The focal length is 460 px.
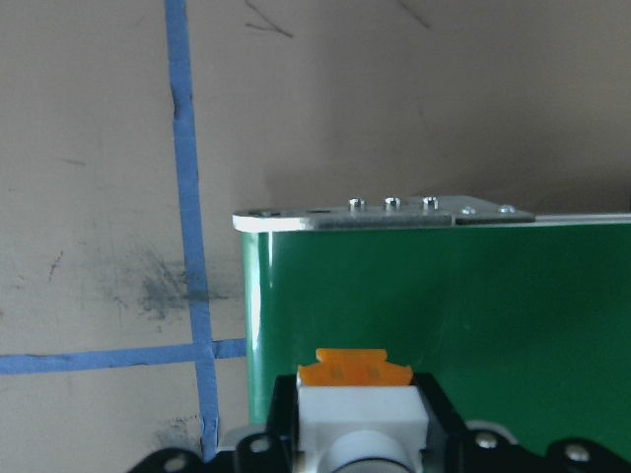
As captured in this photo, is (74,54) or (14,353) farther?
(14,353)

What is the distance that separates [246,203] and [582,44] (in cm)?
19.3

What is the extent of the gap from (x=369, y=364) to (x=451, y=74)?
0.515 feet

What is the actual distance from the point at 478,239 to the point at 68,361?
0.217 meters

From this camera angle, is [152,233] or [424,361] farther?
[152,233]

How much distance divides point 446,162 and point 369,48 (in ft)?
0.230

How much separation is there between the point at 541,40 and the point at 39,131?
0.840 ft

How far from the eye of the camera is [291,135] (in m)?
0.232

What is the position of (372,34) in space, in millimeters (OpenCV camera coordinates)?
(25, -99, 227)

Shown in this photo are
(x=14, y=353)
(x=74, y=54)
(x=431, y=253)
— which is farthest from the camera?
(x=14, y=353)

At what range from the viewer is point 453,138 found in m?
0.239

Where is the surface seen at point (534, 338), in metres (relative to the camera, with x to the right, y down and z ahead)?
(0.089, 0.043, 0.189)

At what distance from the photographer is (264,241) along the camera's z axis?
16.7 cm

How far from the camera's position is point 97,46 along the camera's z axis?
0.710 ft

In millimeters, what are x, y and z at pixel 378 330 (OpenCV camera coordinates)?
(23, 38, 180)

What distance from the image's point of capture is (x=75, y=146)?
0.734ft

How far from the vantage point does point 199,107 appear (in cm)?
22.5

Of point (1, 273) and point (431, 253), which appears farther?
point (1, 273)

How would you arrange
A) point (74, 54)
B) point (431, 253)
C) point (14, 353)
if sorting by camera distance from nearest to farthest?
point (431, 253) → point (74, 54) → point (14, 353)

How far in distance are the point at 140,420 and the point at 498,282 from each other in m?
0.203

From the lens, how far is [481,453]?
10.7cm

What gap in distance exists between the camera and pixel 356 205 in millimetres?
237

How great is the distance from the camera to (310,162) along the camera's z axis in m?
0.235
